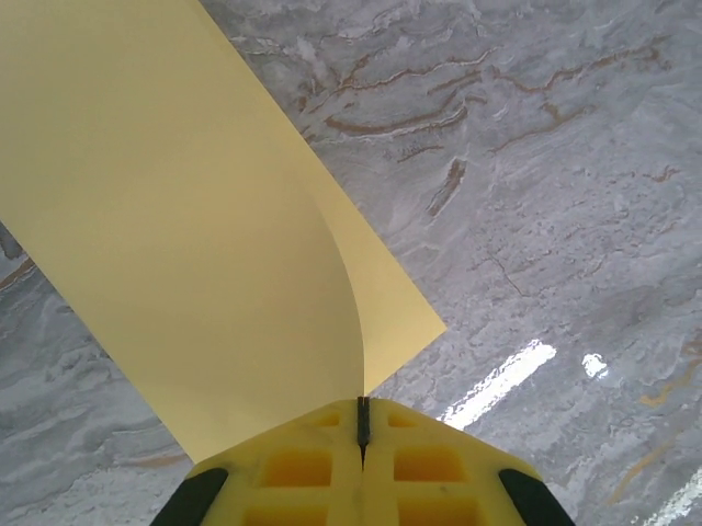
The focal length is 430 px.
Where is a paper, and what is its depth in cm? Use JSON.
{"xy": [165, 192], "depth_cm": 14.5}
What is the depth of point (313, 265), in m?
0.149
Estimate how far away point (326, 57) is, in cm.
15.5
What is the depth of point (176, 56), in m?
0.149
